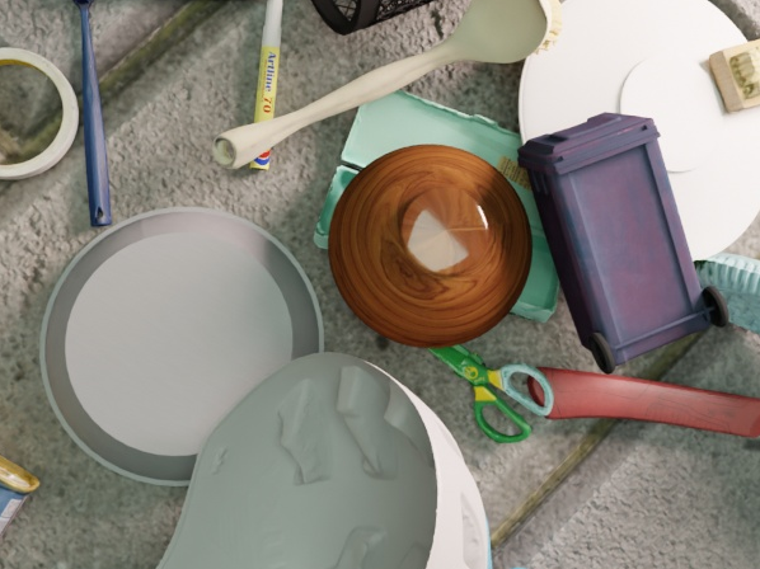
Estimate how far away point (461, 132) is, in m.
0.843
